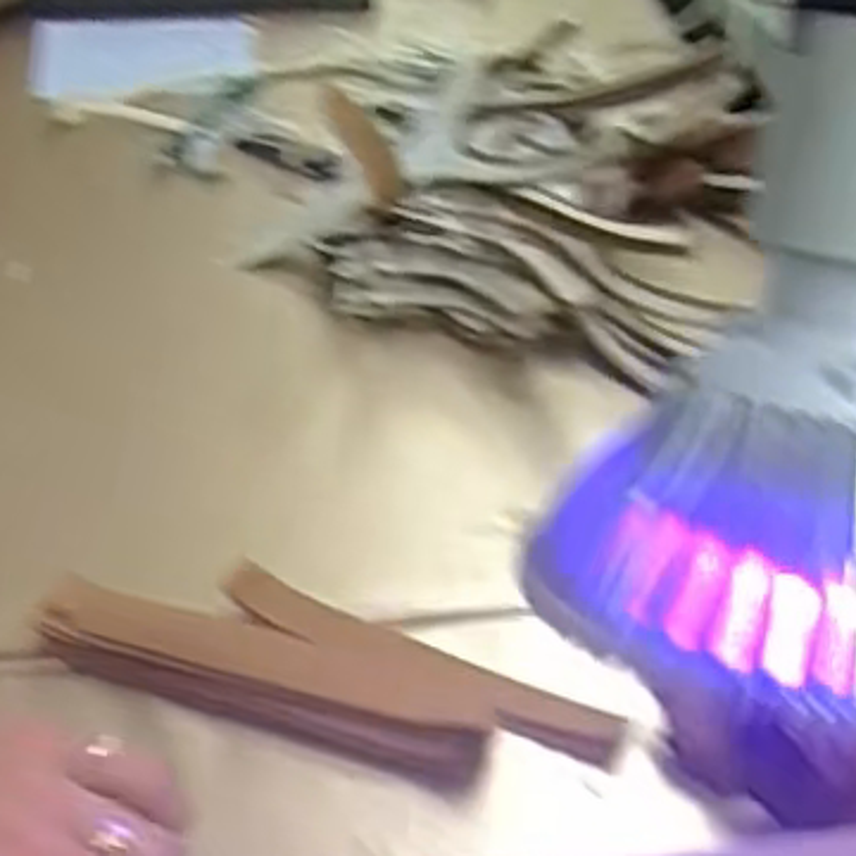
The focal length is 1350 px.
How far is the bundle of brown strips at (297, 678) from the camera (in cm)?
51.4
